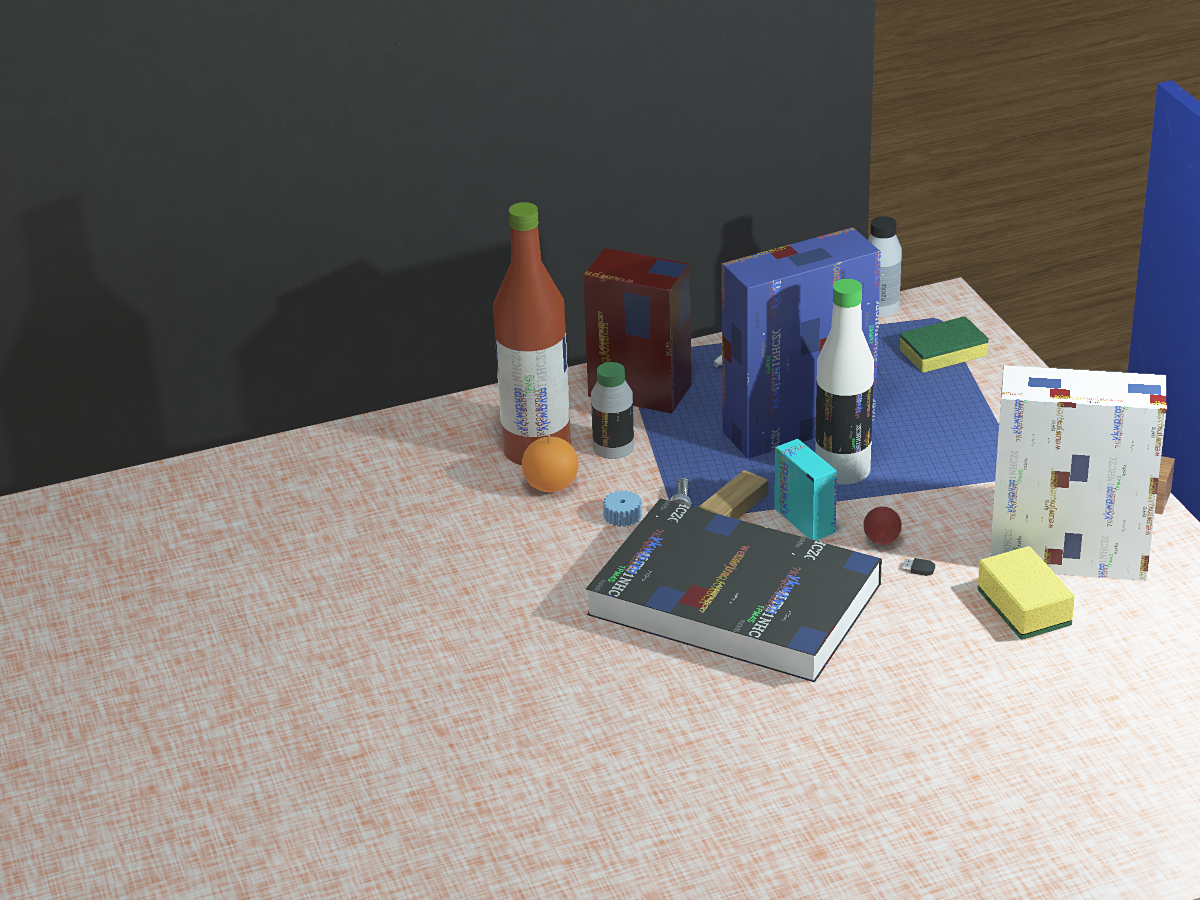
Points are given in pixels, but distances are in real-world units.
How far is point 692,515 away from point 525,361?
0.25 metres

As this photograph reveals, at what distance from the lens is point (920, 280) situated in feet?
15.21

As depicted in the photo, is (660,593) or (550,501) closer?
(660,593)

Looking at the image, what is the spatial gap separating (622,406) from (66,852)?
793mm

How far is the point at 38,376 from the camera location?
3.01 metres

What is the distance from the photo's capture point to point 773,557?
2.55 meters

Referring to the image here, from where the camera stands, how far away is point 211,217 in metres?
2.98

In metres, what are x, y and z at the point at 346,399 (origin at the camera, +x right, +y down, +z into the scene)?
(-0.320, -0.064, 3.180)

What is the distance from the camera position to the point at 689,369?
9.389 feet

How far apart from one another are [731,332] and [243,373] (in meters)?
0.71

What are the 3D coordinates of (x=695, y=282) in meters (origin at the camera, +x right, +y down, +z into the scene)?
(0.124, -0.218, 3.275)

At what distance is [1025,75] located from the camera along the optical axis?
17.414 ft

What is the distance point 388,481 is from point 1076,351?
2.00 metres

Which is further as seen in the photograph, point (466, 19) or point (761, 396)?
point (466, 19)

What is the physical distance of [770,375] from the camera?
2.71 meters

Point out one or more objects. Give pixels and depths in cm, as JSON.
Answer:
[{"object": "book", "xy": [735, 588], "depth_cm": 251.4}, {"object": "gear", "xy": [622, 508], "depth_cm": 265.8}]

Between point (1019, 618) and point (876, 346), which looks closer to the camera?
point (1019, 618)

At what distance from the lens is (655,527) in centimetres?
260.3
